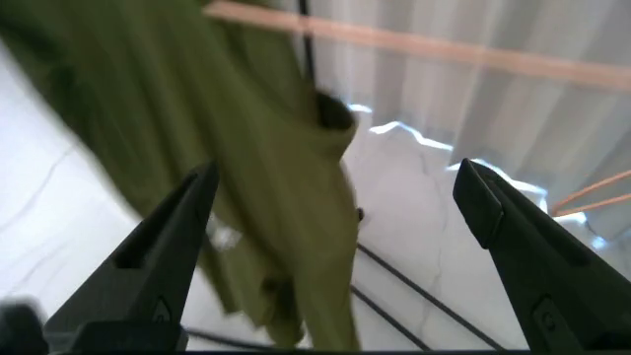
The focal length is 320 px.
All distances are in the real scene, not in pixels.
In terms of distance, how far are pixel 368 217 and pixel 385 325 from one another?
0.40 m

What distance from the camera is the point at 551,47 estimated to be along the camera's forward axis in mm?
897

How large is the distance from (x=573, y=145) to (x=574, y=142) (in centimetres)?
1.0

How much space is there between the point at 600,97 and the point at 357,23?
81.9cm

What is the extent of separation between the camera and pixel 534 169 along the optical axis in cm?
118.0

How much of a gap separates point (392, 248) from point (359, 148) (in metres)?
0.52

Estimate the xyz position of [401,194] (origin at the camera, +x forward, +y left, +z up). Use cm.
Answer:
(129.8, -36.4, -7.0)

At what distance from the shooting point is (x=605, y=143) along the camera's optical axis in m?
0.89

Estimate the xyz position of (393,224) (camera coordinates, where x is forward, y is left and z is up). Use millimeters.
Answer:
(1218, -312, -178)

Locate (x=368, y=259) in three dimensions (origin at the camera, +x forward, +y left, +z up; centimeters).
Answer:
(114.5, -20.2, -29.4)

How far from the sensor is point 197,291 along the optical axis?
1.15 m

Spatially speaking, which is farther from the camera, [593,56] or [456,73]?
[456,73]

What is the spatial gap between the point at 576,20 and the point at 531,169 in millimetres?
546

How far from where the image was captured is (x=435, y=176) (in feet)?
4.39

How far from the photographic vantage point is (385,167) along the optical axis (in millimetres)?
1401

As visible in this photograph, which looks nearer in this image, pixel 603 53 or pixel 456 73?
pixel 603 53

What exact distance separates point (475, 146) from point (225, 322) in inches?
45.27

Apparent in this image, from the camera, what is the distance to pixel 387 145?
1.48 metres

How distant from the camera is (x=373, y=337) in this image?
0.99 meters

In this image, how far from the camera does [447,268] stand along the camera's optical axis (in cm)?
108.3

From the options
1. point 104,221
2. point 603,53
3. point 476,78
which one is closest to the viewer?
point 603,53

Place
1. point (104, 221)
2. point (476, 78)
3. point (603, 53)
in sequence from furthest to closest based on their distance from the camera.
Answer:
point (104, 221)
point (476, 78)
point (603, 53)

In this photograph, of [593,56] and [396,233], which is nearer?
[593,56]
